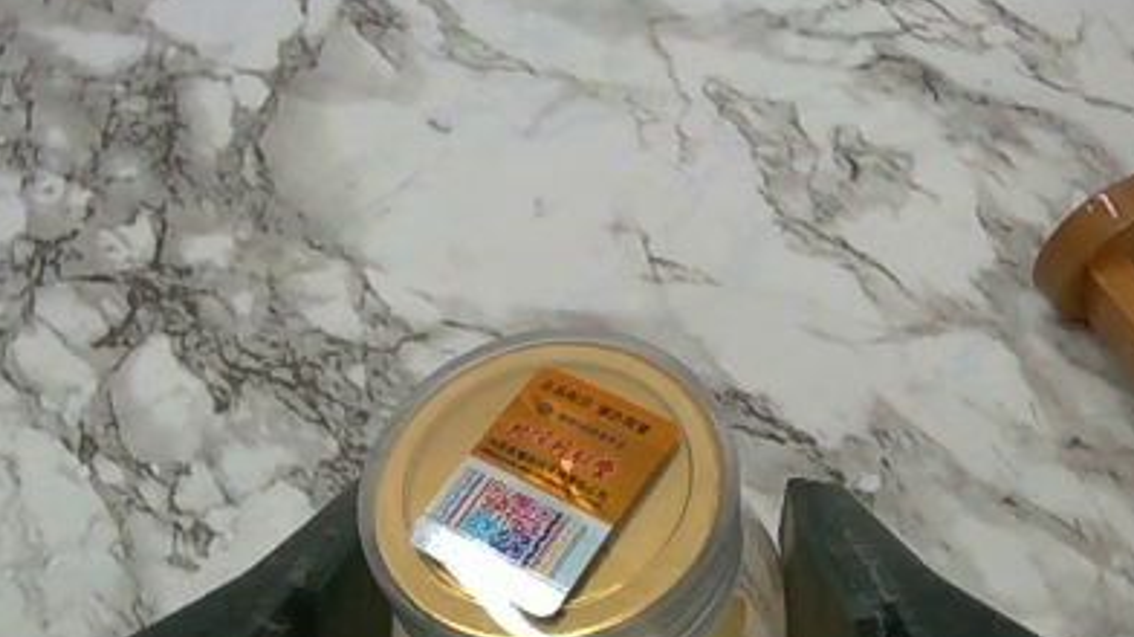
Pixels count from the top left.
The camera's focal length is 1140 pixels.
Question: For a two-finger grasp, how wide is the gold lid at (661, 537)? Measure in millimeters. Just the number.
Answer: 37

